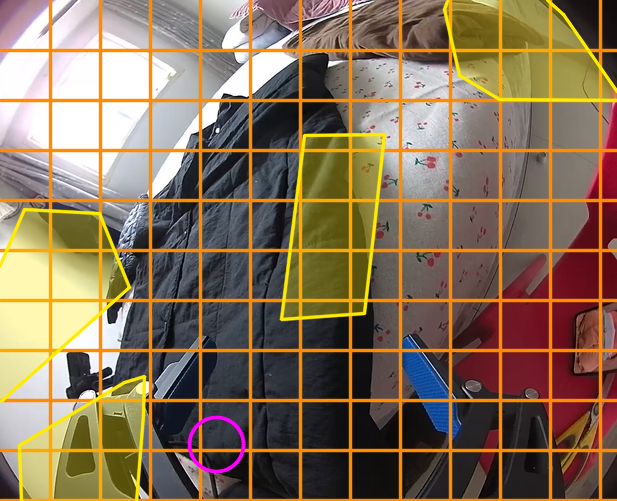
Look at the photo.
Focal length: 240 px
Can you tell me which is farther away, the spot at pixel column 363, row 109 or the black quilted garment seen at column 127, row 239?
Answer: The black quilted garment seen at column 127, row 239 lies farther out.
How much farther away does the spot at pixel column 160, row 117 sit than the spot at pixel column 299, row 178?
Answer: Around 151.9 centimetres deeper.
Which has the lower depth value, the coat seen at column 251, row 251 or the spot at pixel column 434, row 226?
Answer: That would be the spot at pixel column 434, row 226.
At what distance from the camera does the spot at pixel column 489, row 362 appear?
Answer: About 19.2 centimetres from the camera.
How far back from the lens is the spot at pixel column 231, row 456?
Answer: Estimated at 12.9 centimetres.
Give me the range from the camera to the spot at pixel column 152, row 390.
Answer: It's roughly 6.4 centimetres from the lens.
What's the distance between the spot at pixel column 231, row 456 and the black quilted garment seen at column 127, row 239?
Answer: 86.0 centimetres or so.
